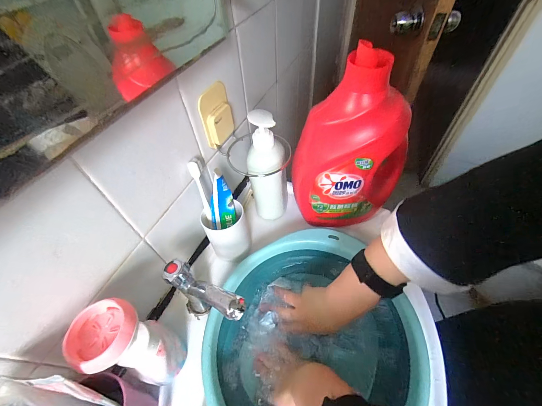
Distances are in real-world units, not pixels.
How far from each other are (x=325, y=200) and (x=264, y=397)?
0.308 meters

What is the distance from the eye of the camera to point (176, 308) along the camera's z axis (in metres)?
0.415

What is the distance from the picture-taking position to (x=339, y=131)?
326 millimetres

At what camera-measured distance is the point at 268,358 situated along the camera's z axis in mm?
392

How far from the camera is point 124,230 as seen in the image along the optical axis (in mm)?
307

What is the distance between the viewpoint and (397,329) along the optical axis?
0.369m

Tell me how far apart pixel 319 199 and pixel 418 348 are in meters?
0.252

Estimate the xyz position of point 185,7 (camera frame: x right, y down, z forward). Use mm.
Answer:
(-88, -200, 254)

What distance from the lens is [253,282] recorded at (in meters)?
0.449

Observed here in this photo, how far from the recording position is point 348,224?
1.616 feet

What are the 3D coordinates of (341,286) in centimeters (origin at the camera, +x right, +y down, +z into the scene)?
(9.5, 11.3, 33.5)

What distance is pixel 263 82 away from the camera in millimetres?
596

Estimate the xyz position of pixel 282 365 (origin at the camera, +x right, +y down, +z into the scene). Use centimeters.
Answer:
(1.8, 25.1, 38.2)

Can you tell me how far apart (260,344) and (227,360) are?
0.059 meters

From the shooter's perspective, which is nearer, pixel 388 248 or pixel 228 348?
pixel 388 248

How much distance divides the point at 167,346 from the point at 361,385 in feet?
0.881

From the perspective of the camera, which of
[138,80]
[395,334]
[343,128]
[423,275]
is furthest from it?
[138,80]

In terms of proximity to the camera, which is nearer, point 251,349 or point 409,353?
point 409,353

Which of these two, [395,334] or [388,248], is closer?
[388,248]

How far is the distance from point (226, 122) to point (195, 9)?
6.46 inches

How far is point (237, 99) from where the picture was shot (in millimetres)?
459

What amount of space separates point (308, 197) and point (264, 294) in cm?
19.1

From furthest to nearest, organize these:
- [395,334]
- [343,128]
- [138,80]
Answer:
[138,80], [395,334], [343,128]
